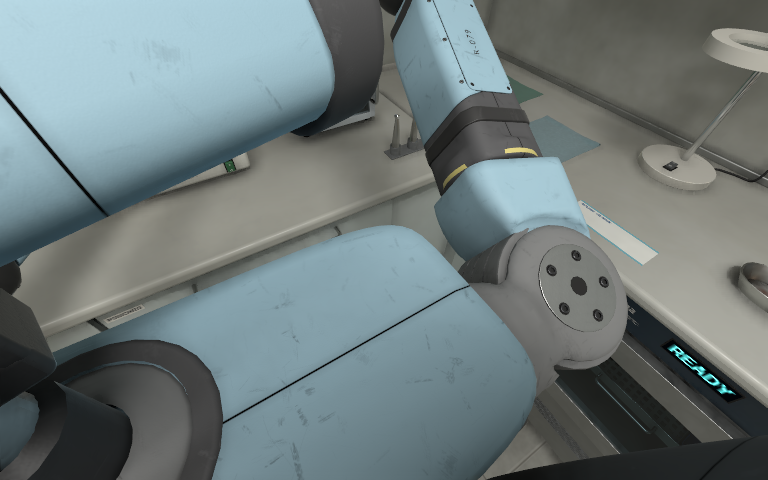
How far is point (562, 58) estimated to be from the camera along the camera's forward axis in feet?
4.011

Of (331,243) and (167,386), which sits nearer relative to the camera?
(167,386)

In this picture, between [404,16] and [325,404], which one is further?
[404,16]

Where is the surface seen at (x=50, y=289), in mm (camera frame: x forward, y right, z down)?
(625, -631, 94)

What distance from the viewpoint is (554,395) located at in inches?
41.39

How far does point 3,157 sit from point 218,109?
1.85 inches

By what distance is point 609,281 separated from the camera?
25.3 cm

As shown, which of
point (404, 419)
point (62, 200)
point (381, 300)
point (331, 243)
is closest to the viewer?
point (62, 200)

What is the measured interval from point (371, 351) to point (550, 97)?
52.51 inches

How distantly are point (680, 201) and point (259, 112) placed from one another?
1.086 meters

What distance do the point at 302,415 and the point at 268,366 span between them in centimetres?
2.9

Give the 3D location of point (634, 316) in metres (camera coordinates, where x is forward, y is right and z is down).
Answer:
(0.737, 0.559, 0.171)

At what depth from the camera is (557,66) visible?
49.19 inches

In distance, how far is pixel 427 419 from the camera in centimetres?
14.4

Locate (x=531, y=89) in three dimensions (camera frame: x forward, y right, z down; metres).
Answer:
(1.235, 0.552, -0.563)

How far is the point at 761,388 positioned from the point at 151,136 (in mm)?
870

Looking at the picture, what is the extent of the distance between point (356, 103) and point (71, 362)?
0.178 meters

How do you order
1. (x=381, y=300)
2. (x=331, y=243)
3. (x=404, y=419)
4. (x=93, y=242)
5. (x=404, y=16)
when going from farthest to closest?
(x=93, y=242)
(x=404, y=16)
(x=331, y=243)
(x=381, y=300)
(x=404, y=419)

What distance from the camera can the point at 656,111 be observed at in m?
1.041

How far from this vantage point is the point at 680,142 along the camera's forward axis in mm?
1008

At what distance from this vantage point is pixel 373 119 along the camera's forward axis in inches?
41.90

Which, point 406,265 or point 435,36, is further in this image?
point 435,36

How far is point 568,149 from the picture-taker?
979 millimetres
